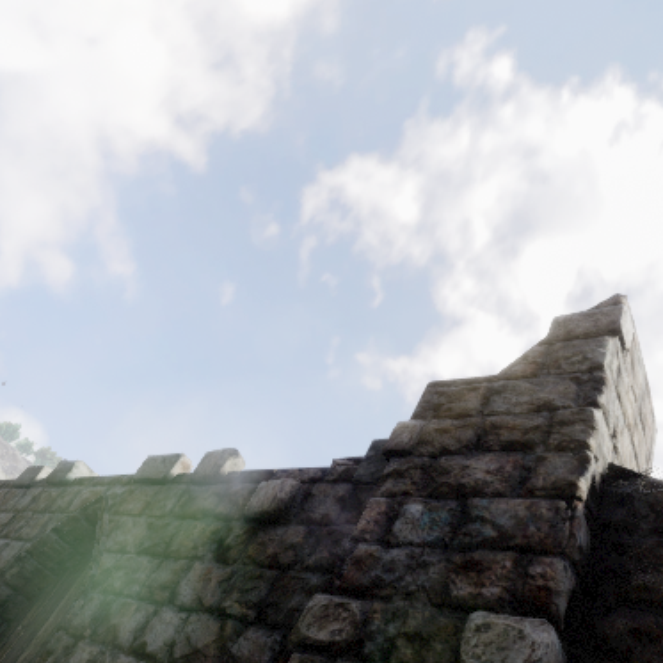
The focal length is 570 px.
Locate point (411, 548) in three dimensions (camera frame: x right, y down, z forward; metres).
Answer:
(0.45, 1.26, 3.09)

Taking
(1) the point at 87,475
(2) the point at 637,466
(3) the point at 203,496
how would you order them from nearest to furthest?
1. (2) the point at 637,466
2. (3) the point at 203,496
3. (1) the point at 87,475

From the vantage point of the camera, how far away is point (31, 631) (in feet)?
17.3

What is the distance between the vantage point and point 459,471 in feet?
11.3

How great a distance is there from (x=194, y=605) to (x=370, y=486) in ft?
5.29

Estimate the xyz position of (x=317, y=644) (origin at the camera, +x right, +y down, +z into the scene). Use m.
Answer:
(-0.08, 1.67, 2.78)

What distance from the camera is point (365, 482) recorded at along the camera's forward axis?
13.8 ft

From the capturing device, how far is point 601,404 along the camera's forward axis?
344 centimetres

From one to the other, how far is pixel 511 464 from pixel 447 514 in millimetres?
484

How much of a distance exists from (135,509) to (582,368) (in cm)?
435

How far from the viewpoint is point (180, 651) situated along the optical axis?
368 cm

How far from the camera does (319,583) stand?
359 cm

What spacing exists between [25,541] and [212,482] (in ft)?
9.34

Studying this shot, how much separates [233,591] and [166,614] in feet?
2.08

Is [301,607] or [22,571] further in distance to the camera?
[22,571]

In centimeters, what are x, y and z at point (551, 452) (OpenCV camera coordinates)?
(126, 73, 324)

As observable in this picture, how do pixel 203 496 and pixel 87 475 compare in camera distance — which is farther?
pixel 87 475

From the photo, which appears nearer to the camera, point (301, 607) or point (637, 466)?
point (301, 607)

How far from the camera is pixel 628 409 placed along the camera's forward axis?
12.8 ft

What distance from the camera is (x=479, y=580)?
2716 millimetres

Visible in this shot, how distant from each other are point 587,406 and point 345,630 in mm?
1936

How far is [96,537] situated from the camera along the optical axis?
5.53 m

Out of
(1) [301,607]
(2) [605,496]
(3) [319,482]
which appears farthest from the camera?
(3) [319,482]
